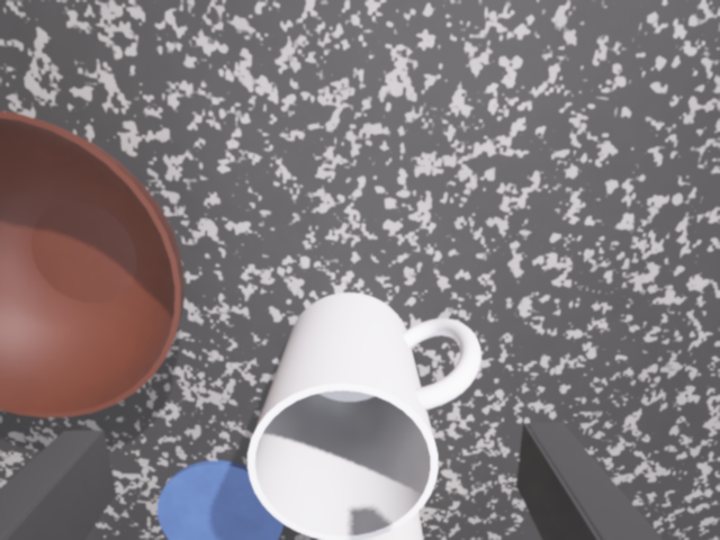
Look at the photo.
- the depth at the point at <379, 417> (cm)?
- 27.1 cm.
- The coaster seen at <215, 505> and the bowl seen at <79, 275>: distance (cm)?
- 19.6 cm.
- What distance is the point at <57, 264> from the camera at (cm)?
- 26.9 cm.
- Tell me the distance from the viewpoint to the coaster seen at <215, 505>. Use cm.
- 32.3 cm.
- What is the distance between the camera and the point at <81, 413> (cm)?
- 23.9 cm.
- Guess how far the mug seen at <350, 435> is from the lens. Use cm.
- 26.2 cm.
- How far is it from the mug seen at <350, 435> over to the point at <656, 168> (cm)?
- 24.7 cm.
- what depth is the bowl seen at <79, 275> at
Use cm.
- 27.1 cm.
